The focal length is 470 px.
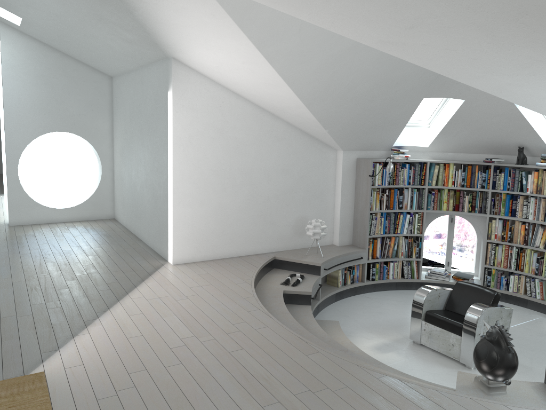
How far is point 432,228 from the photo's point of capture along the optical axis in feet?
73.6

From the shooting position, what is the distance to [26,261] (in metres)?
6.07

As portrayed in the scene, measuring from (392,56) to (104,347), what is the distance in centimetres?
400

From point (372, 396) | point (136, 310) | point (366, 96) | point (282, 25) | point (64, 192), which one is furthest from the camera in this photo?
point (64, 192)

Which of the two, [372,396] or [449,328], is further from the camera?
[449,328]

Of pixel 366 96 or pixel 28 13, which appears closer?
pixel 366 96

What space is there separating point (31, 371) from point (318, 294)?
383 cm

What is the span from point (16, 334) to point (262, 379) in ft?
7.19

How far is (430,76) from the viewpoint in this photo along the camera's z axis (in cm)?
572

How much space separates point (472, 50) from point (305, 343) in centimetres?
259

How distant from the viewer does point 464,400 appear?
321cm

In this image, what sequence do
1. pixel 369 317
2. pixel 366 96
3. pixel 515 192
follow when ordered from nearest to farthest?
pixel 366 96 → pixel 369 317 → pixel 515 192

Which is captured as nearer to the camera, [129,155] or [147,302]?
[147,302]

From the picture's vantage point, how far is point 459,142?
7.19 metres

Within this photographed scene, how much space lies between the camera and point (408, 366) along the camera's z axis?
506 cm

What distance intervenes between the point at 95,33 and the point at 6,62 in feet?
8.75

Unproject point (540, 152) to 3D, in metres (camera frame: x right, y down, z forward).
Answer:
(3.84, -0.55, 6.77)

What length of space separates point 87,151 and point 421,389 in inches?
547

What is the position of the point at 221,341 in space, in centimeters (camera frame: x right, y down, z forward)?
(-44, 127, 399)

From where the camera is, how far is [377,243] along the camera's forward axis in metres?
7.32

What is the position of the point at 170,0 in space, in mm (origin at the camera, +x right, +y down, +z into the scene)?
(-884, -1639, 4071)

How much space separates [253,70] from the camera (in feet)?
16.5

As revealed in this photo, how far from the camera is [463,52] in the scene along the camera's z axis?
303 cm
